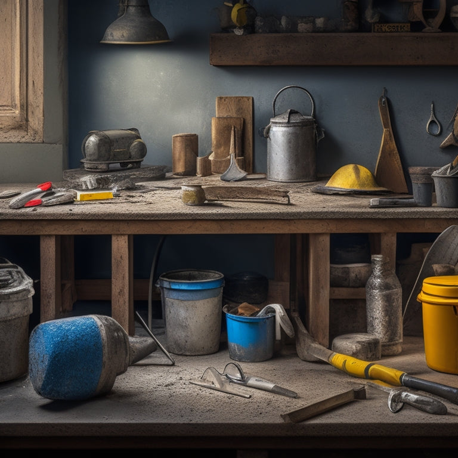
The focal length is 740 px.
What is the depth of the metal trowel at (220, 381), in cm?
334.2
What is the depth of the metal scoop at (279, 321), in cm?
370.7
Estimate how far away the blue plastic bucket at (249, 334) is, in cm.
372.3
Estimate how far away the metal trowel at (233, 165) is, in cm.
450.0
